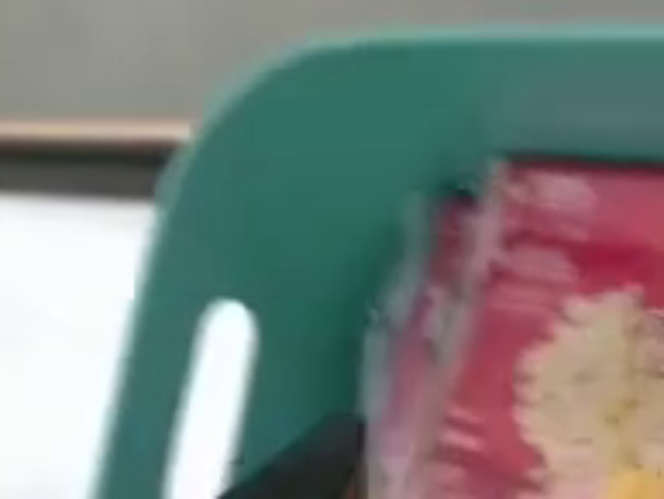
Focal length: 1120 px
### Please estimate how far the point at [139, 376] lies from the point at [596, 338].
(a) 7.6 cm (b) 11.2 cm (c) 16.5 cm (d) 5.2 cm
b

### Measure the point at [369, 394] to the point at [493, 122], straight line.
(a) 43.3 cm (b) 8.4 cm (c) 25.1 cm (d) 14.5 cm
b

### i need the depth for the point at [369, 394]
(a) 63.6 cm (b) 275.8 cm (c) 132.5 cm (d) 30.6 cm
d

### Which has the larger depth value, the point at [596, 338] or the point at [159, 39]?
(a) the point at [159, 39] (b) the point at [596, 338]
a

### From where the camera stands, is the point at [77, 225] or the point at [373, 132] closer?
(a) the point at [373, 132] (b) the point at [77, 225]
a

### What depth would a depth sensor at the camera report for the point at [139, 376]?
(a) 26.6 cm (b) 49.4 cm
a

